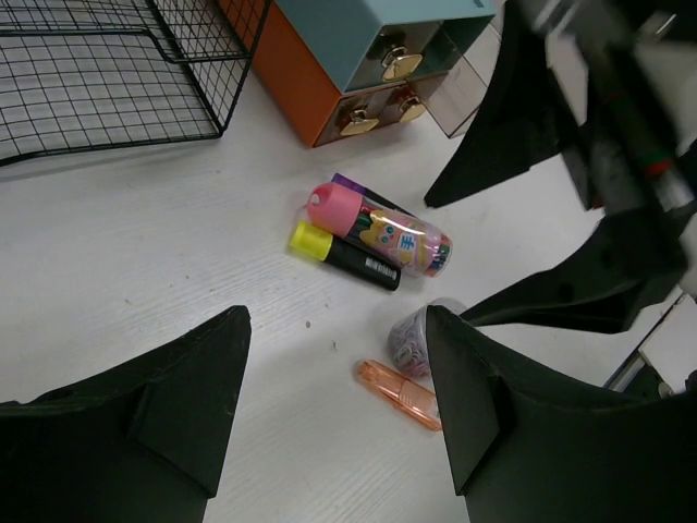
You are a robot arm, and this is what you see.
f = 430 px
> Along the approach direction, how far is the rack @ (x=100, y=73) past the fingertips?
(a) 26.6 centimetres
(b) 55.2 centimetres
(a) 26.6 centimetres
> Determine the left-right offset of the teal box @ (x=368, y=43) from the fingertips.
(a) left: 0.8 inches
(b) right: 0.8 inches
(b) right: 0.8 inches
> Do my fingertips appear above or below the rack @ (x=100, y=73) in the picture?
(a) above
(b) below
(b) below
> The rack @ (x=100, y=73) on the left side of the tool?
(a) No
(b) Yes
(b) Yes
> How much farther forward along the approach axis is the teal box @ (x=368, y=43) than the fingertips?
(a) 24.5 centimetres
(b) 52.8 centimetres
(a) 24.5 centimetres
